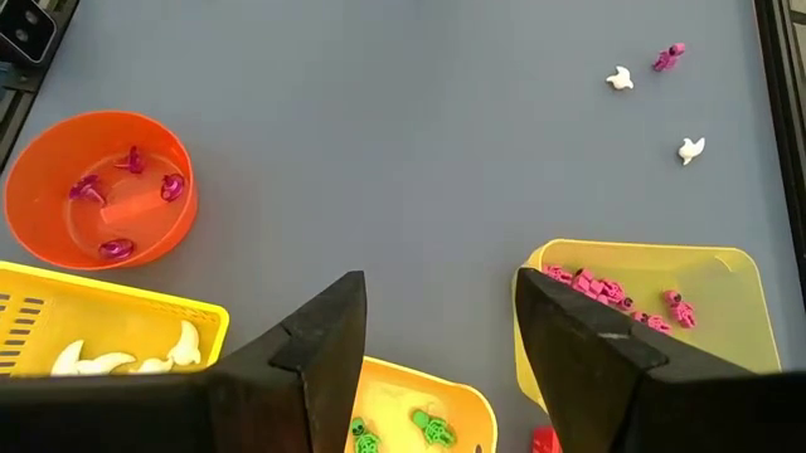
gripper to the yellow tray at pixel column 398, row 390: go left or go right? Left.
Under 0.74 meters from my fingertips to the orange bowl at pixel column 63, row 227? Yep.
Along the direction of approach, how far does the yellow tray at pixel column 398, row 390 lie ahead of the tips (meters)? A rough figure will do. ~0.15 meters.
Estimate the vertical offset, in the gripper's frame, from the end-effector axis to the yellow tray at pixel column 398, row 390. Give it in meters. A rough figure will do. Down: 0.17 meters.
